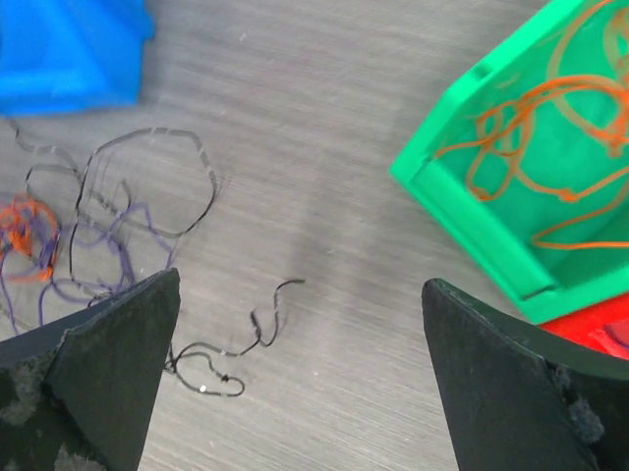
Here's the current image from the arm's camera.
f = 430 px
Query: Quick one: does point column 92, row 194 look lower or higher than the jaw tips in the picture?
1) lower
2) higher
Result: 2
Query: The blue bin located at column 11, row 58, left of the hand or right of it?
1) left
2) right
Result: 1
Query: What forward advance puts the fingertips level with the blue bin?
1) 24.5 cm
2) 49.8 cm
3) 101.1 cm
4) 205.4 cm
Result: 1
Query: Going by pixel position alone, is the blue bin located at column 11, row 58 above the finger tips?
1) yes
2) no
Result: 1
